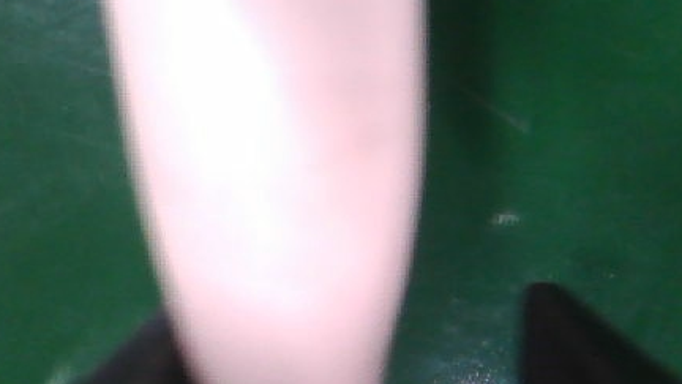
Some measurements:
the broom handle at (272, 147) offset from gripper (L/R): left: 0.4 inches
